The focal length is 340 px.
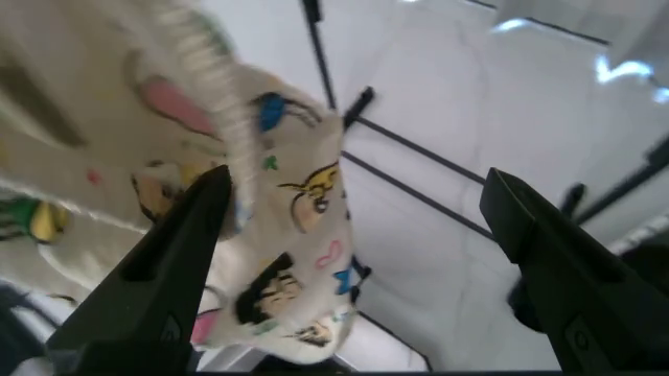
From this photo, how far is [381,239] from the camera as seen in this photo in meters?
1.002

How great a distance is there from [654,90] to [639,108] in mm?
79

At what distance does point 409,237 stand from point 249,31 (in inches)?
43.70

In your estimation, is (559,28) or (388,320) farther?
(559,28)

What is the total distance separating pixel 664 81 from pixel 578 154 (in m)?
0.347

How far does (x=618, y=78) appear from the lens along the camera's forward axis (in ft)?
3.511

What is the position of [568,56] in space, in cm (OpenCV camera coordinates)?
(81.0, -45.4, 113.8)

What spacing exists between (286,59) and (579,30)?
103.2 centimetres

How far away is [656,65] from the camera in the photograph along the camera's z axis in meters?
1.012

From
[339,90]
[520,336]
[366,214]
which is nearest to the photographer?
[520,336]

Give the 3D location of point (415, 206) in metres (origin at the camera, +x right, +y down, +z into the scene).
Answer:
(0.253, 0.053, 1.025)

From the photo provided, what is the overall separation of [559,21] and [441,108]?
19.15 inches

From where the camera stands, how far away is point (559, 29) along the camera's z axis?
113.6cm

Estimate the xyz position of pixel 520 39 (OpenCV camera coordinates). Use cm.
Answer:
(68.0, -54.3, 120.3)

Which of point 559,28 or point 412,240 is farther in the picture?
point 559,28

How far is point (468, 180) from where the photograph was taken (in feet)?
3.379

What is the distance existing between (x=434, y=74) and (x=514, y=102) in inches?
11.35

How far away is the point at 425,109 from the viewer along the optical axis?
1.160 meters

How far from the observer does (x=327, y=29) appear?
4.551ft

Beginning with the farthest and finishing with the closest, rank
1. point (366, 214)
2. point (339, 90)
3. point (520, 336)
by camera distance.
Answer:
1. point (339, 90)
2. point (366, 214)
3. point (520, 336)

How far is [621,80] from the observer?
1069 mm

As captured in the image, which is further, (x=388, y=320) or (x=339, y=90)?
(x=339, y=90)

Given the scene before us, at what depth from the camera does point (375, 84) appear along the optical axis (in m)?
1.238
